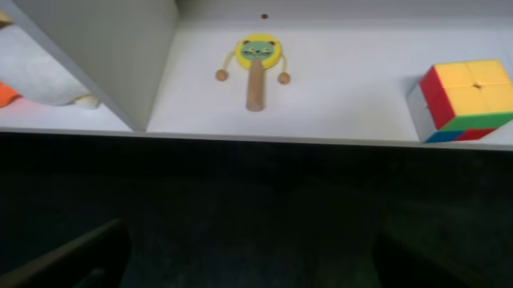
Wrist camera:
you're the gripper. is the puzzle cube located at x=460, y=99 less than 100 mm from your fingertips?
a. Yes
b. No
Answer: b
Looking at the wrist camera feed, what's the up/down separation between the yellow toy located at x=259, y=49 and the gripper's pointing line?
a. up: 31 mm
b. down: 31 mm
Answer: a
Looking down the gripper's axis, how far ahead of the tips is the yellow toy located at x=259, y=49?
a. 233 mm
b. 50 mm
c. 500 mm
d. 108 mm
Answer: a
